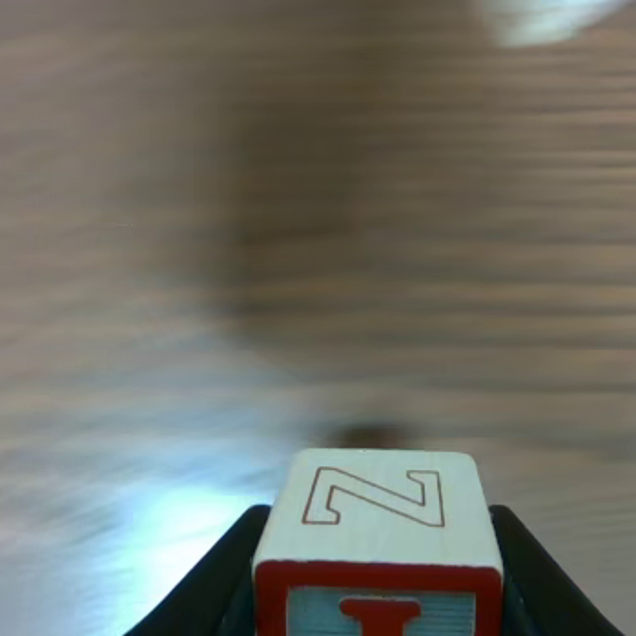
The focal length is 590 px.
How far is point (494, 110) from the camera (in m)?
0.18
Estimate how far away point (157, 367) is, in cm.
16.9
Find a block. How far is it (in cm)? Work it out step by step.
Pixel: (376, 562)
Opposite edges: (257, 552), (498, 552)
Size in pixels = 498 - 257 = 241 px
Physical size ≈ 2.9 cm
Depth = focal length · physical size / size in pixels = 590 · 2.9 / 241 = 7.1 cm
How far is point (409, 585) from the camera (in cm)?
6.9
